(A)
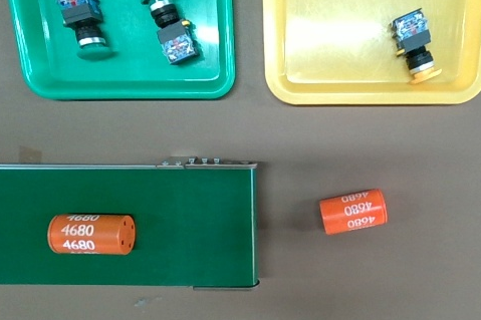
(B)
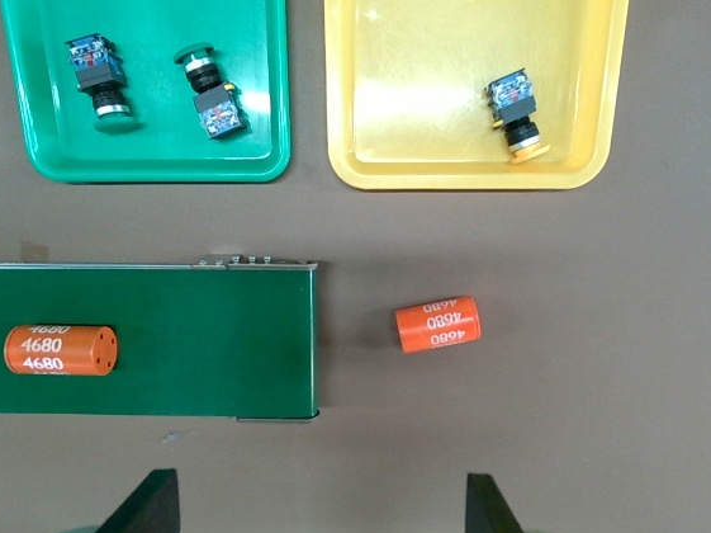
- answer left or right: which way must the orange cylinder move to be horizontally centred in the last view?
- Right
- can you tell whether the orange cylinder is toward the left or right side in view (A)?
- Left
